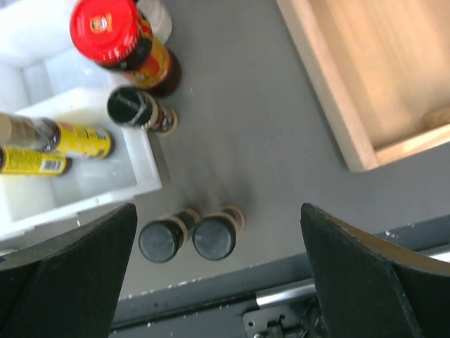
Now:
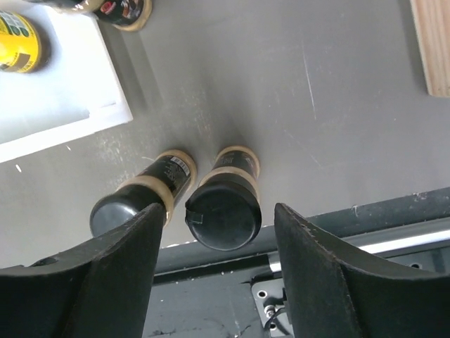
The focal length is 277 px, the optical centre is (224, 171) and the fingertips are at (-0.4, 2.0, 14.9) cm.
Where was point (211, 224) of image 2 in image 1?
[206, 240]
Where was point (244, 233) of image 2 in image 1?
[226, 244]
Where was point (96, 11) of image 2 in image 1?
[149, 128]
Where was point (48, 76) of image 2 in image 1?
[111, 161]
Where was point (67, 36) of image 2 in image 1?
[130, 140]
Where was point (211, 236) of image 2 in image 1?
[207, 249]
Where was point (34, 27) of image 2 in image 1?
[108, 134]
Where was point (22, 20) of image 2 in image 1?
[104, 131]
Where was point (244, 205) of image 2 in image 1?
[225, 229]
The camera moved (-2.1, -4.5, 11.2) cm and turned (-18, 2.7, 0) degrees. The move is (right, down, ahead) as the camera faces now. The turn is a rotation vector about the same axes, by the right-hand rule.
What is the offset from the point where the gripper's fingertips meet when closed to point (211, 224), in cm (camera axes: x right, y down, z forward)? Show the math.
Same point in image 1: (206, 240)
Lens distortion: small
Without the rotation = (206, 240) rotated by (18, -2.7, 0) degrees = (193, 152)
Parallax in y = 152 - 224 = -72 px
Pixels from centre = 152 - 171 = -19 px
Depth = (focal length * move down - pixels from centre * move ahead) / parallax = (277 * (-4.5) - (-19) * 11.2) / (-72) = (-1246.5 - (-212.8)) / (-72) = -1033.7 / (-72) = 14.4 cm
Right of the camera = (x - centre x) * depth / focal length = (211 - 224) * 14.4 / 277 = -0.7 cm
Down from the camera = (y - centre y) * depth / focal length = (224 - 171) * 14.4 / 277 = 2.8 cm
Offset = (right, down, depth) - fingertips = (-0.7, 2.8, 14.4) - (-0.4, 2.0, 14.9) = (-0.3, 0.8, -0.5) cm
Between the fingers? yes
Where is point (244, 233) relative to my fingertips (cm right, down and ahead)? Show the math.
Same point in image 1: (226, 244)
Lens distortion: small
Without the rotation = (226, 244) rotated by (18, -2.7, 0) degrees = (213, 155)
Parallax in y = 155 - 233 = -78 px
Pixels from centre = 155 - 171 = -16 px
Depth = (focal length * move down - pixels from centre * move ahead) / parallax = (277 * (-4.5) - (-16) * 11.2) / (-78) = (-1246.5 - (-179.2)) / (-78) = -1067.3 / (-78) = 13.7 cm
Right of the camera = (x - centre x) * depth / focal length = (244 - 224) * 13.7 / 277 = 1.0 cm
Down from the camera = (y - centre y) * depth / focal length = (233 - 171) * 13.7 / 277 = 3.1 cm
Offset = (right, down, depth) - fingertips = (1.0, 3.1, 13.7) - (-0.4, 2.0, 14.9) = (1.4, 1.1, -1.2) cm
Between the fingers? yes
